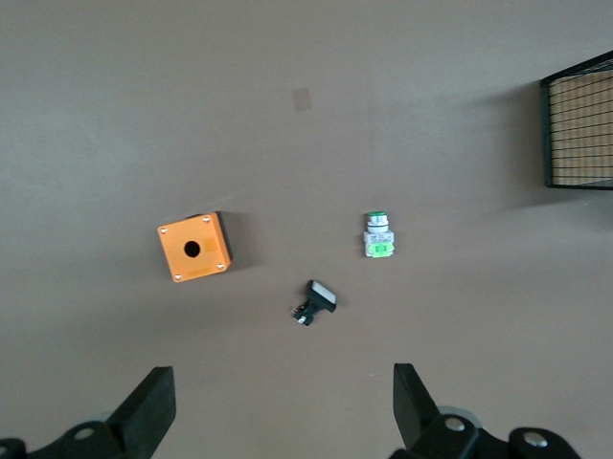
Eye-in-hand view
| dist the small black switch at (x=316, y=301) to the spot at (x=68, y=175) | 39.5 centimeters |
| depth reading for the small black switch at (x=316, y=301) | 53.3 centimeters |
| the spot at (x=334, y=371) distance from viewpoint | 58.5 centimeters |
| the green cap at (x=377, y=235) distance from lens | 52.7 centimeters |
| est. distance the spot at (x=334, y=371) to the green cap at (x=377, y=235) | 23.0 centimeters |
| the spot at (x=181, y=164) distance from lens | 52.5 centimeters |
